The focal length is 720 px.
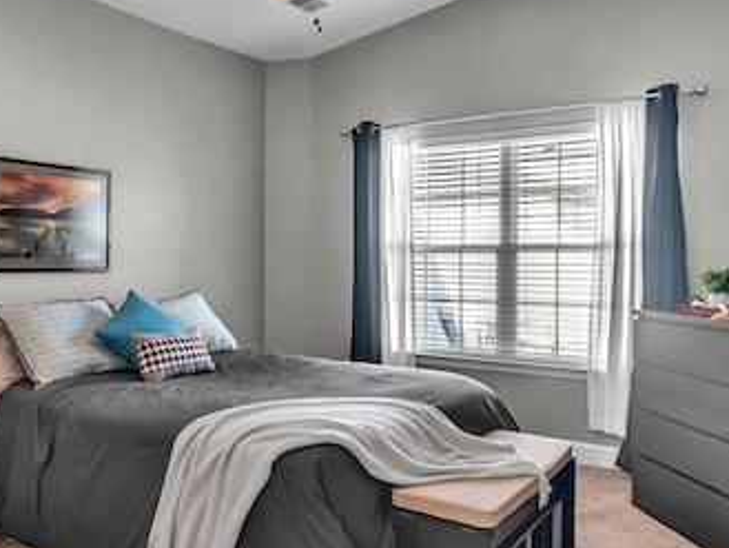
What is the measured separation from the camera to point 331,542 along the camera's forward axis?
2028mm

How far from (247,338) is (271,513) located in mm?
3255

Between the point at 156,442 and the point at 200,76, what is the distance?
3094mm

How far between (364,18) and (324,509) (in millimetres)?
3564

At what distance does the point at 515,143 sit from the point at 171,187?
2207 millimetres

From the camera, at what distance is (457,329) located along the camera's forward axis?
481 cm

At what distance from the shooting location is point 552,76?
437 cm

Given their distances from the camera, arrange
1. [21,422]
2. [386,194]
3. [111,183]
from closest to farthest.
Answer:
[21,422] < [111,183] < [386,194]

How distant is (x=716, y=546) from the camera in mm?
3107

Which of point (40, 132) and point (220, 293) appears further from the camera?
point (220, 293)

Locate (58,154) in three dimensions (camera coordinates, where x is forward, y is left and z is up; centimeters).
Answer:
(387, 170, 66)

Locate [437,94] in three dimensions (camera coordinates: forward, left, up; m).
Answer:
(4.76, -0.47, 1.19)

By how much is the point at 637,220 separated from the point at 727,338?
1.23m

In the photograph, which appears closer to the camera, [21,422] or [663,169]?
[21,422]

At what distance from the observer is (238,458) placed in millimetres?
2148

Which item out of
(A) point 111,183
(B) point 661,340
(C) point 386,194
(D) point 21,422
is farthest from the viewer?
(C) point 386,194

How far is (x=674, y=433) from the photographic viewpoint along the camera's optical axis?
3.38 m

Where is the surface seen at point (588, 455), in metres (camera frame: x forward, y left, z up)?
(4.35, -1.31, -1.07)

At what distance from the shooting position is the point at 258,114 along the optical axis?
5344mm

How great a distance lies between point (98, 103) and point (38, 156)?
1.77 feet

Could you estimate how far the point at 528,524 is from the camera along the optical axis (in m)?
2.35

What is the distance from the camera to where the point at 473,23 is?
4611mm

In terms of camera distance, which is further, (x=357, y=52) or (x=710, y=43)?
(x=357, y=52)
